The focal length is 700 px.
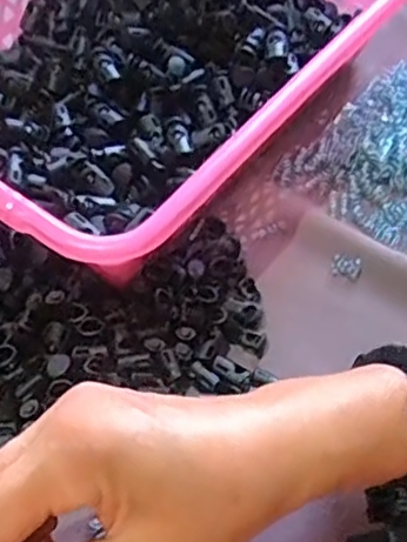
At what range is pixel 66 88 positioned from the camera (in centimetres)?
44.0

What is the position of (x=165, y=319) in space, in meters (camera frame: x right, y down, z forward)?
(-0.020, 0.026, 0.371)

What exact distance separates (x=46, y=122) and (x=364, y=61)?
0.220 m

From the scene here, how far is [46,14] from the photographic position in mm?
465

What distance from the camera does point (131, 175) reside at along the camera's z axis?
394 mm

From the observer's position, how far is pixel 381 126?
44.3 cm

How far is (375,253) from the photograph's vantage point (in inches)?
15.99

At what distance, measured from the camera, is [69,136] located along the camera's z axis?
426mm

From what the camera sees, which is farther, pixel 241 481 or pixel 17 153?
pixel 17 153

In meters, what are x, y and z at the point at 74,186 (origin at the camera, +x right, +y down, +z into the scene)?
(-0.069, -0.044, 0.394)

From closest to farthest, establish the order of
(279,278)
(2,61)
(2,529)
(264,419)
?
(2,529)
(264,419)
(279,278)
(2,61)

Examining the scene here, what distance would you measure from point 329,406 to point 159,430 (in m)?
0.069

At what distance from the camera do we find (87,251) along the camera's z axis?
12.55 inches

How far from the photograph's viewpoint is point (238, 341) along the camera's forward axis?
372mm

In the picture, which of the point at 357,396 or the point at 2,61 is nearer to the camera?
the point at 357,396

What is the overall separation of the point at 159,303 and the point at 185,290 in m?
0.016

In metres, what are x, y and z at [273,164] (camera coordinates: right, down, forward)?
(0.043, -0.064, 0.446)

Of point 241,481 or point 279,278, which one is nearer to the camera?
point 241,481

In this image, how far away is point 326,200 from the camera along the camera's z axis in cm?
42.9

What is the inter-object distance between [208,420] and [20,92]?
267 millimetres

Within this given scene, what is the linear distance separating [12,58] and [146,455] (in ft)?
0.985

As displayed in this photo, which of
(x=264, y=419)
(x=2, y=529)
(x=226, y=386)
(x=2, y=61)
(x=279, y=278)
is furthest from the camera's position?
(x=2, y=61)

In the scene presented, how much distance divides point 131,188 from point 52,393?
0.119 metres
